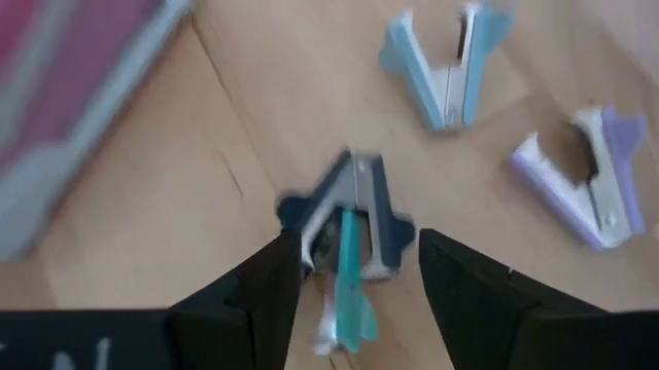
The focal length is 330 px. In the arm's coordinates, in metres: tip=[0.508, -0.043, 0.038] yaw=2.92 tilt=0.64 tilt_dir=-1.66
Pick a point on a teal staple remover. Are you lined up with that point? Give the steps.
Teal staple remover: pixel (445, 86)
Spot straight below the gripper: (363, 251)
Offset right in the picture ≈ 0.039 m
Offset up in the picture ≈ 0.072 m
Picture right, in the arm's axes = (cos(yaw), sin(yaw)) = (cos(2.92), sin(2.92)) = (-0.976, 0.220)
Picture up, in the arm's axes = (-sin(yaw), cos(yaw)) = (-0.220, -0.976)
Move = offset right * picture right + offset up * picture up = 0.039 * (-0.976, 0.220) + 0.072 * (-0.220, -0.976) = (-0.054, -0.062) m
New position = tip + move = (0.508, -0.043) + (-0.054, -0.062) = (0.454, -0.105) m
Distance to move = sqrt((-0.054)^2 + (-0.062)^2) = 0.082 m
Lined up (within 0.02 m)? 0.082 >= 0.02, so no
